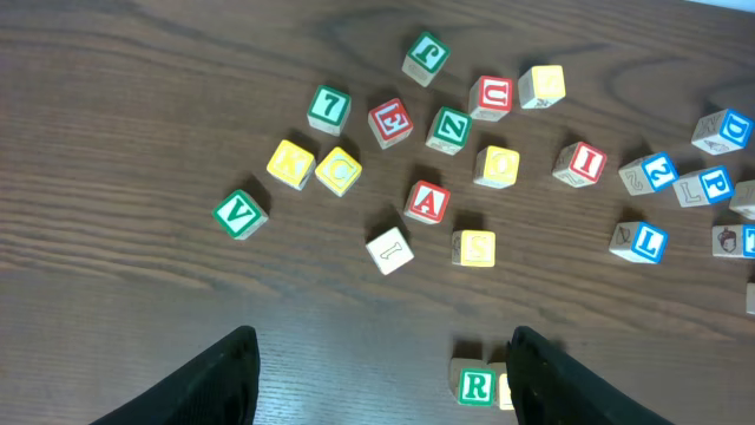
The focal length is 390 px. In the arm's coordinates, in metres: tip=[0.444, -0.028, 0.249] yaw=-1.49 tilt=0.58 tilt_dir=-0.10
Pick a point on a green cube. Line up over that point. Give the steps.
Green cube: pixel (452, 123)
Spot straight below the gripper: (345, 282)
Error right in the image ≈ 0.089 m
Error up in the image ≈ 0.140 m
Image right, in the arm's axes = (cos(yaw), sin(yaw)) = (cos(-1.49), sin(-1.49)) = (0.081, -0.997)
Image up, in the arm's axes = (-sin(yaw), cos(yaw)) = (0.997, 0.081)
Move = error right × image right + error up × image up = 0.089 × (0.081, -0.997) + 0.140 × (0.997, 0.081) = (0.147, -0.077) m
Goal = tip + move = (0.444, -0.028) + (0.147, -0.077) = (0.591, -0.105) m
Distance to move = √(0.147² + (-0.077)²) = 0.166 m
Already lined up (within 0.02 m)? 0.166 ≥ 0.02, so no
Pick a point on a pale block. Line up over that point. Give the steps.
Pale block: pixel (389, 249)
Spot straight below the gripper: (345, 282)
Error right in the image ≈ 0.035 m
Error up in the image ≈ 0.029 m
Image right, in the arm's axes = (cos(yaw), sin(yaw)) = (cos(-1.49), sin(-1.49)) = (0.081, -0.997)
Image up, in the arm's axes = (-sin(yaw), cos(yaw)) = (0.997, 0.081)
Move = error right × image right + error up × image up = 0.035 × (0.081, -0.997) + 0.029 × (0.997, 0.081) = (0.032, -0.033) m
Goal = tip + move = (0.444, -0.028) + (0.032, -0.033) = (0.476, -0.061) m
Distance to move = √(0.032² + (-0.033)²) = 0.046 m
Already lined up (within 0.02 m)? 0.046 ≥ 0.02, so no
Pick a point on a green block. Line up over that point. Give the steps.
Green block: pixel (478, 378)
Spot straight below the gripper: (345, 282)
Error right in the image ≈ 0.111 m
Error up in the image ≈ -0.077 m
Image right, in the arm's axes = (cos(yaw), sin(yaw)) = (cos(-1.49), sin(-1.49)) = (0.081, -0.997)
Image up, in the arm's axes = (-sin(yaw), cos(yaw)) = (0.997, 0.081)
Move = error right × image right + error up × image up = 0.111 × (0.081, -0.997) + (-0.077) × (0.997, 0.081) = (-0.068, -0.117) m
Goal = tip + move = (0.444, -0.028) + (-0.068, -0.117) = (0.376, -0.145) m
Distance to move = √((-0.068)² + (-0.117)²) = 0.135 m
Already lined up (within 0.02 m)? 0.135 ≥ 0.02, so no
